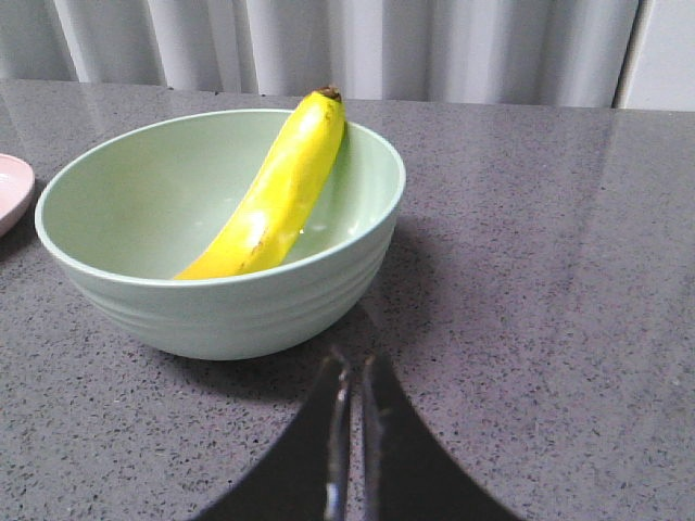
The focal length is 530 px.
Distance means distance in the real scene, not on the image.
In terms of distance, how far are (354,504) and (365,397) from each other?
0.018 meters

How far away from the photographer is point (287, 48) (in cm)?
65.5

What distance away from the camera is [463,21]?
60.1cm

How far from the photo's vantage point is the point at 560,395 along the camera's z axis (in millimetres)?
284

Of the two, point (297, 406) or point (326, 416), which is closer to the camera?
point (326, 416)

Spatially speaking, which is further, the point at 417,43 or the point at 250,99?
the point at 250,99

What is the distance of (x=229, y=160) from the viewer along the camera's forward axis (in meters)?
0.380

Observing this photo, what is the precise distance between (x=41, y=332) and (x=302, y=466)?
12.56 inches

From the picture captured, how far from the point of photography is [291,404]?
28.3cm

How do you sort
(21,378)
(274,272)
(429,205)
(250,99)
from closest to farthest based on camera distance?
(274,272), (21,378), (429,205), (250,99)

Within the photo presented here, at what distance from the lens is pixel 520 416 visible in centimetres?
27.4

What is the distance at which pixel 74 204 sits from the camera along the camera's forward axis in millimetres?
304

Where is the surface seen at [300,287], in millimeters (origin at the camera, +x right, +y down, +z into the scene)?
(-23, 17, 233)

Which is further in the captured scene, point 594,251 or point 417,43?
point 417,43

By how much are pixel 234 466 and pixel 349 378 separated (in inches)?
7.12

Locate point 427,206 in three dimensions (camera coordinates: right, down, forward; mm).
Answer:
(64, -36, 449)

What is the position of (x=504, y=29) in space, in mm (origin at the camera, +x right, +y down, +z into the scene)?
(167, -240, 587)

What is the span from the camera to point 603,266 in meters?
0.375

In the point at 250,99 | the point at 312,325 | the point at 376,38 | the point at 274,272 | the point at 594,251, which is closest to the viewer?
the point at 274,272

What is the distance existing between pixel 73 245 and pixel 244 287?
0.407ft

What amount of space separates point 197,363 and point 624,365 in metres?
0.242

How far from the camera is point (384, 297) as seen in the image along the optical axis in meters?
0.352

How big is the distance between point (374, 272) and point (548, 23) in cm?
45.0
